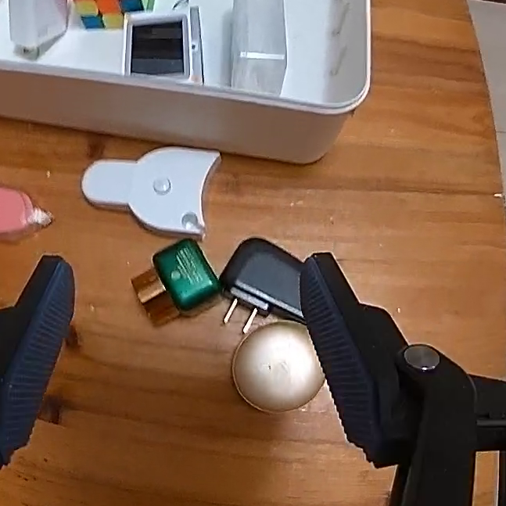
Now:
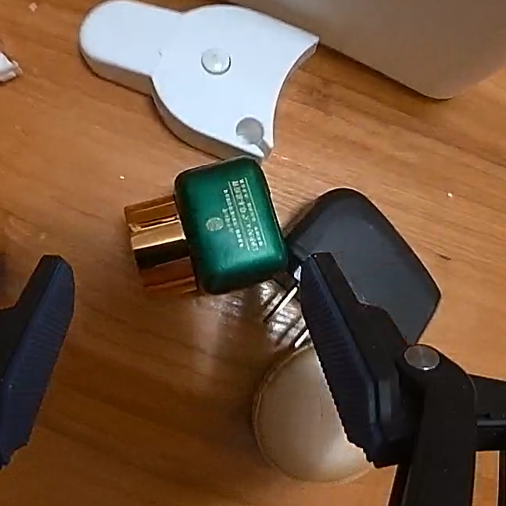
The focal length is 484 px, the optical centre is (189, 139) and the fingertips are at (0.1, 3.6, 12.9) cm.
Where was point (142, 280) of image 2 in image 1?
[149, 317]
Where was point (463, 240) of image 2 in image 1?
[351, 246]
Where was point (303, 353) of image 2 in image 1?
[251, 335]
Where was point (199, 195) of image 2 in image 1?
[165, 263]
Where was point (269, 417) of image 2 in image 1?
[242, 378]
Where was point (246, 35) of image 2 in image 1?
[176, 164]
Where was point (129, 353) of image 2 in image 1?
[153, 361]
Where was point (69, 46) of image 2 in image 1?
[77, 195]
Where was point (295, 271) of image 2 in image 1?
[231, 291]
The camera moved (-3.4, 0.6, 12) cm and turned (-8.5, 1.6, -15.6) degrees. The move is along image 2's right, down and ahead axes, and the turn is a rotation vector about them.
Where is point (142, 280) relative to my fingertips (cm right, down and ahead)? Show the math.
Match in image 1: (149, 317)
Lens distortion: too large to triangulate
Depth by eye ~ 13.7 cm
Right of the camera = (x - centre x) * depth / focal length = (142 - 189) * 13.7 / 484 = -1.3 cm
Down from the camera = (y - centre y) * depth / focal length = (280 - 139) * 13.7 / 484 = 4.0 cm
From the fingertips = (right, down, depth) - fingertips = (-1.3, 4.0, 13.7) - (0.1, 3.6, 12.9) = (-1.4, 0.4, 0.8) cm
If I closed now, would that point be between the fingertips? maybe
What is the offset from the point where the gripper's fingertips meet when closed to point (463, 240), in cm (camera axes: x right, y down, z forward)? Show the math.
Match in image 1: (351, 246)
Lens distortion: too large to triangulate
Depth by eye ~ 16.7 cm
Right of the camera ~ 10.9 cm
Down from the camera ~ 4.0 cm
From the fingertips = (right, down, depth) - fingertips = (10.9, 4.0, 16.7) - (0.1, 3.6, 12.9) = (10.8, 0.4, 3.8) cm
If I closed now, would that point be between the fingertips? no
